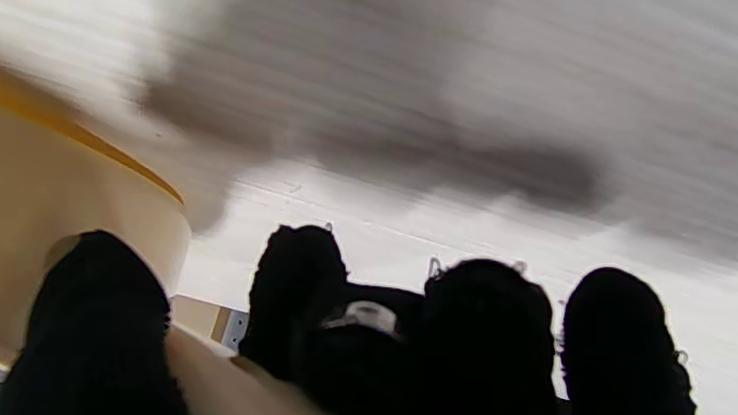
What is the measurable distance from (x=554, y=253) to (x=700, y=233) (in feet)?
0.14

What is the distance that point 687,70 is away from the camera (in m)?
0.07

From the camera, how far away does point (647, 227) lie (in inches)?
4.34

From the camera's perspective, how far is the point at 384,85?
0.09 metres

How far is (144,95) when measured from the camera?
12.1 centimetres

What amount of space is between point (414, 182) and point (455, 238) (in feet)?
0.12

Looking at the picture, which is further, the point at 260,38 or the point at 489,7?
the point at 260,38

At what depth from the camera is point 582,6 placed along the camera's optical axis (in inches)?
2.43

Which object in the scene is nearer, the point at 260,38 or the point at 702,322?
the point at 260,38

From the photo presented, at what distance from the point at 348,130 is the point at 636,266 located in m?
0.08

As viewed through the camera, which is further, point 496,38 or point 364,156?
point 364,156

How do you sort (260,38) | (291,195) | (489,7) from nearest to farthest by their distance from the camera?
(489,7)
(260,38)
(291,195)

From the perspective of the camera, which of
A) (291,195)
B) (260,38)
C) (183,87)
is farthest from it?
(291,195)

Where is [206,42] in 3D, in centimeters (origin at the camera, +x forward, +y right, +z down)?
(9.3, -2.5, -2.5)

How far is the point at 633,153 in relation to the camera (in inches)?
3.43

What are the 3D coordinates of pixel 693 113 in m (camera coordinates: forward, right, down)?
(0.073, 0.042, -0.012)

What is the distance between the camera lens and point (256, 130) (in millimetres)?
123

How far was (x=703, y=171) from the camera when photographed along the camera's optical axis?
86 millimetres

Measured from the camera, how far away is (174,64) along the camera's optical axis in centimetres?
10.4

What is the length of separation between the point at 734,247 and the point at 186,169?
137 mm

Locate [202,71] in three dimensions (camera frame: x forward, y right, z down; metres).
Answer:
(0.104, -0.029, -0.023)

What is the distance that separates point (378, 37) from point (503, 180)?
4.5 cm

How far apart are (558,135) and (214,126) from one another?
2.88 inches
